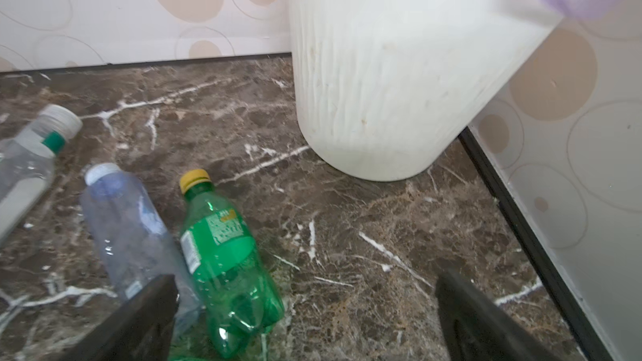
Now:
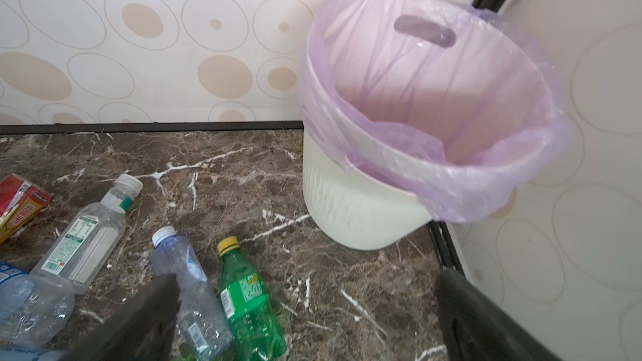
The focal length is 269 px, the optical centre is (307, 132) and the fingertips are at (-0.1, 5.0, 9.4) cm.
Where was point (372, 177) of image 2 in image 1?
out of view
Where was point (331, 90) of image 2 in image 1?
out of view
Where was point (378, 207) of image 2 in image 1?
[411, 53]
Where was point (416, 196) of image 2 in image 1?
out of view
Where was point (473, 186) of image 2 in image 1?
out of view
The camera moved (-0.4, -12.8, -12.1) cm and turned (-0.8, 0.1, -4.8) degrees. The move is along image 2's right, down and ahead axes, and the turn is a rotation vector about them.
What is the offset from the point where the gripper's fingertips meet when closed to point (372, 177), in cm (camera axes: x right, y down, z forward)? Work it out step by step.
Same point in image 1: out of view, so can't triangulate
Depth by eye ≈ 25.9 cm
Right of the camera ≈ 6.3 cm
Down from the camera ≈ 4.0 cm
Offset = (right, down, depth) − fingertips = (6.3, 4.0, 25.9) − (-0.1, 5.0, 9.4) = (6.4, -1.0, 16.5) cm
Between the fingers? no
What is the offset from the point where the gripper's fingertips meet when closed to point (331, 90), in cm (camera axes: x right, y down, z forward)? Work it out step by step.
Same point in image 1: out of view, so can't triangulate
Depth by eye ≈ 25.0 cm
Right of the camera ≈ 2.3 cm
Down from the camera ≈ -3.7 cm
Offset = (right, down, depth) − fingertips = (2.3, -3.7, 25.0) − (-0.1, 5.0, 9.4) = (2.4, -8.7, 15.6) cm
Between the fingers? no
